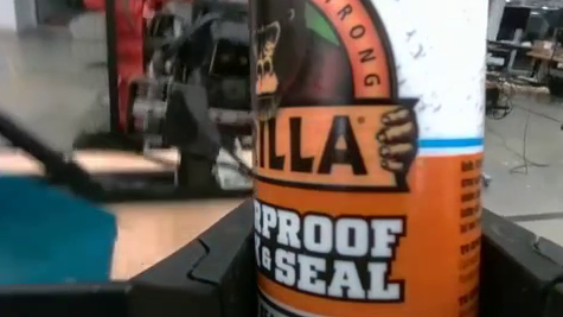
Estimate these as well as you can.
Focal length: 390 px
[request] Camera distance of point <292, 221>?
(A) 0.103 m
(B) 0.045 m
(C) 0.156 m
(D) 0.068 m
[reply] D
[request] Quick one: depth of the orange sealant tube seen at <368, 160>?
(A) 0.115 m
(B) 0.062 m
(C) 0.033 m
[reply] B
[request] What distance is point <294, 143> from the camera at?
(A) 0.204 m
(B) 0.140 m
(C) 0.097 m
(D) 0.067 m
[reply] D
[request] What is the depth value of point <535, 49>?
(A) 4.859 m
(B) 6.917 m
(C) 9.848 m
(D) 3.413 m
[reply] A
